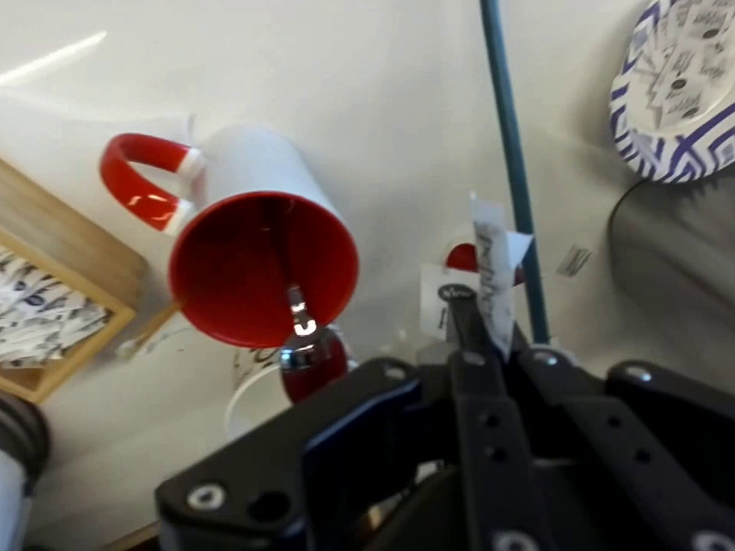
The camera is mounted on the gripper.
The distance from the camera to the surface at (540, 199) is 42.4 cm.
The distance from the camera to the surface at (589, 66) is 37.3 cm.
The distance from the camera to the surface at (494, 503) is 7.5 cm.
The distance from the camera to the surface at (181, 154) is 31.8 cm.
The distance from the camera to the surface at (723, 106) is 39.8 cm.
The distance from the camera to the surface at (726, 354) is 38.6 cm.
